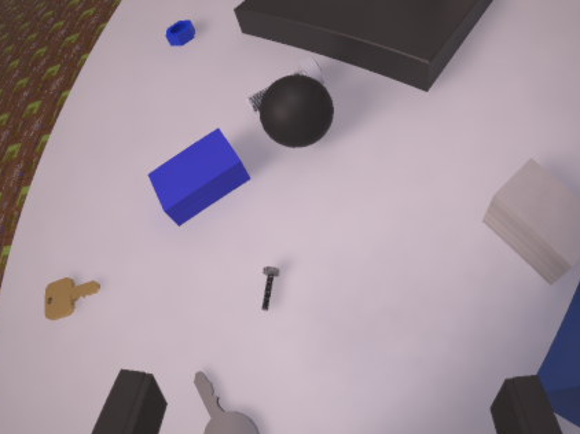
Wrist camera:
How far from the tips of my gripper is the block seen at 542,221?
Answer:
10.5 cm.
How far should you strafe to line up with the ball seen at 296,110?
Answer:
Left 1.5 cm.
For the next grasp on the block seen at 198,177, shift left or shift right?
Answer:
Left.
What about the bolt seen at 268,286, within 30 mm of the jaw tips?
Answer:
No.
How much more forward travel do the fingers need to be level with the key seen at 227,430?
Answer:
1.6 cm.
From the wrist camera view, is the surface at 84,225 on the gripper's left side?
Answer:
Yes.
